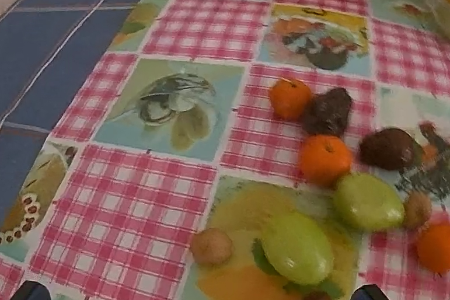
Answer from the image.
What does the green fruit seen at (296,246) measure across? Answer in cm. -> 3.9 centimetres
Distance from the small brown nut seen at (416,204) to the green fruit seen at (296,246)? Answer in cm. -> 9.8 centimetres
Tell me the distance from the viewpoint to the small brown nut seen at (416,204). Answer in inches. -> 8.6 inches
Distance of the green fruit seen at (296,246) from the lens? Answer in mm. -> 209 millimetres
